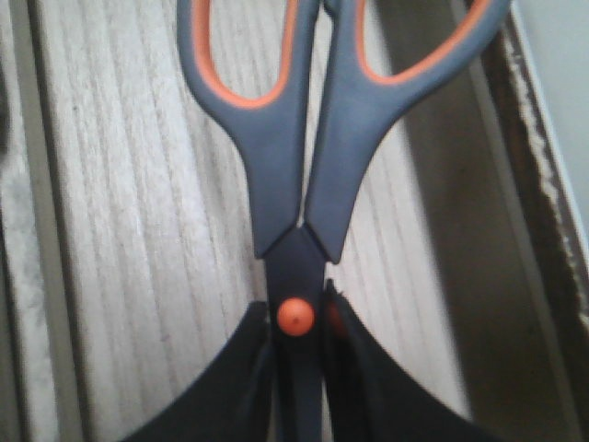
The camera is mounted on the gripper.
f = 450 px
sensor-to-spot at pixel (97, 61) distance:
7.2 in.
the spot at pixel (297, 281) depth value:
4.0 in.
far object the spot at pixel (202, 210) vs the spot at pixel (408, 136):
The spot at pixel (408, 136).
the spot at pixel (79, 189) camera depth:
6.7 in.
